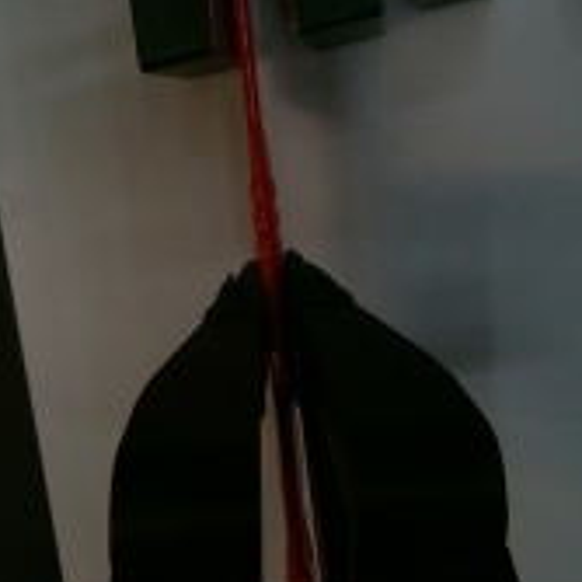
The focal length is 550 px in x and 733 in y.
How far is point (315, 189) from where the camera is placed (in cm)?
17.0

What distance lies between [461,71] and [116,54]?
108 millimetres

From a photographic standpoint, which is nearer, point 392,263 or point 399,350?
point 399,350

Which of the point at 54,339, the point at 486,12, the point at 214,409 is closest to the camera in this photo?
the point at 214,409

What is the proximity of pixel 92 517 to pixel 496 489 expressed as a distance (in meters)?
0.172

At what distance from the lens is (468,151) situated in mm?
160

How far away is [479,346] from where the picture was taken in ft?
0.558

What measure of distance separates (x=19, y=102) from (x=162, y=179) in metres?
0.057

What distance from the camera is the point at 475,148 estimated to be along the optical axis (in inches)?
6.28

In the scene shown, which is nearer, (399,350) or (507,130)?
(399,350)

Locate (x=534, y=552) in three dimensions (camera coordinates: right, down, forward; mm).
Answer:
(76, 61, 179)

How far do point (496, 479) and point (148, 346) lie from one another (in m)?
0.138

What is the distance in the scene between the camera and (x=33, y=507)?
8.37 inches

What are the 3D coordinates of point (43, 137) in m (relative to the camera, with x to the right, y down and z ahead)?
(-0.087, -0.040, 0.182)

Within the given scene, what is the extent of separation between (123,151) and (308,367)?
0.351ft

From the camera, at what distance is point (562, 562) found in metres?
0.178

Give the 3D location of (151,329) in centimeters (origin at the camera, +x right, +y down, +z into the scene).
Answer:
(-4.9, 1.0, 18.9)

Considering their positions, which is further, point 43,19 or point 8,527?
point 8,527

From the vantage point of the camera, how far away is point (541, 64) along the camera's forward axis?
6.01 inches

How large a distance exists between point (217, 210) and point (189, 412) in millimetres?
100

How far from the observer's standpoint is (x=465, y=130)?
0.522ft

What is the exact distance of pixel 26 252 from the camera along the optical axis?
0.192 metres

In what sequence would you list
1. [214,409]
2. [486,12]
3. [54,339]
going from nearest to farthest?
[214,409], [486,12], [54,339]
